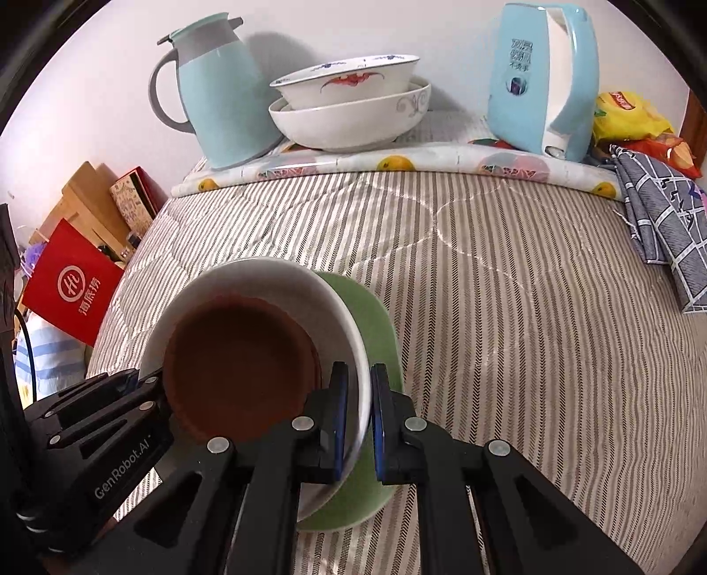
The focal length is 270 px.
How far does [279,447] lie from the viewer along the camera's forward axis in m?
0.065

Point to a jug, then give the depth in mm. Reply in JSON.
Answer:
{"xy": [221, 97], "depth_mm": 239}

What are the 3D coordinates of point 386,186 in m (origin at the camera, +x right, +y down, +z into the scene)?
(0.027, -0.113, 0.251)

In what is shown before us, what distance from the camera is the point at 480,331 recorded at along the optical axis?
0.166m

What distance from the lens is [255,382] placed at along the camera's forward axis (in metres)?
0.114

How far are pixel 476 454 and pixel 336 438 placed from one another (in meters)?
0.042

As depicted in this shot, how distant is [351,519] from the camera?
9.1 cm

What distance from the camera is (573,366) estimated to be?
0.140 metres

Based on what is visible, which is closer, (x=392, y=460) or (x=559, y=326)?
(x=392, y=460)

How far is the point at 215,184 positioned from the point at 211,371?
0.290 m

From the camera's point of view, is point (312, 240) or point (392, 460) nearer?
point (392, 460)

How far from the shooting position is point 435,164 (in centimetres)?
23.6

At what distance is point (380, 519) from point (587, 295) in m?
0.218

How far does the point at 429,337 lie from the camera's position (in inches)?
6.75

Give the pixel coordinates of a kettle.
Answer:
(544, 84)

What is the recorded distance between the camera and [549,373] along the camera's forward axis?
0.468ft

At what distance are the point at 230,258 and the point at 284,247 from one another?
5.9 cm

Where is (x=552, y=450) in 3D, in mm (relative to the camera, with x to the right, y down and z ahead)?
(120, 92, 118)
